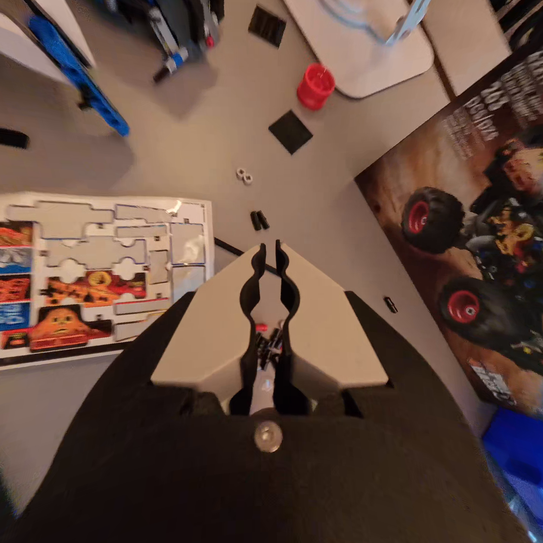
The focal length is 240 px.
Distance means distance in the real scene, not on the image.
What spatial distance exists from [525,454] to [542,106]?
0.269m

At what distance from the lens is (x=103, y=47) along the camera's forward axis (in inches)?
7.24

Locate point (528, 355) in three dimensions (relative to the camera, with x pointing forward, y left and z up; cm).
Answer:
(18.8, -19.7, -6.5)

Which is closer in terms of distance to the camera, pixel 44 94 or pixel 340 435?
pixel 340 435

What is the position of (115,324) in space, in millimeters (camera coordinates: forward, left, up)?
(158, 101, -34)

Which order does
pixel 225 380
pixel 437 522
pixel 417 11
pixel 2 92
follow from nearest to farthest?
pixel 437 522 → pixel 225 380 → pixel 2 92 → pixel 417 11

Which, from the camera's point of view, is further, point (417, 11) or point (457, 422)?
point (417, 11)

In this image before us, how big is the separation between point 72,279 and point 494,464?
40.6 centimetres

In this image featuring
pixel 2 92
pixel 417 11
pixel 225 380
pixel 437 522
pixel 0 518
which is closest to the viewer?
pixel 437 522

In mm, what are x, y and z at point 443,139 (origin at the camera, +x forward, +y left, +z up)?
(162, -115, 89)

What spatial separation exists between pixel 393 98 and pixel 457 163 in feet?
0.546

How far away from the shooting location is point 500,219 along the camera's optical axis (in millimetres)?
158

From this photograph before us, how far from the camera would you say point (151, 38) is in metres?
0.196

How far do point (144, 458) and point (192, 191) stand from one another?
0.588ft

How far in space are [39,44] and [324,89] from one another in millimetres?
210

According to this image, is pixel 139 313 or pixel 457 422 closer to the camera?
pixel 457 422

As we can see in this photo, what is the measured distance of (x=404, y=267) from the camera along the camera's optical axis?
0.802 feet

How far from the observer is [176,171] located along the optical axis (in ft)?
0.620

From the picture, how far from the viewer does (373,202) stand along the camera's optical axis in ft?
0.771

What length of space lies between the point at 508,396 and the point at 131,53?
43.5 cm

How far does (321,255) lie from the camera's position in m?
0.219

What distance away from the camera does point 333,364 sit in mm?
68

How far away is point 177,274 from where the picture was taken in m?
0.173
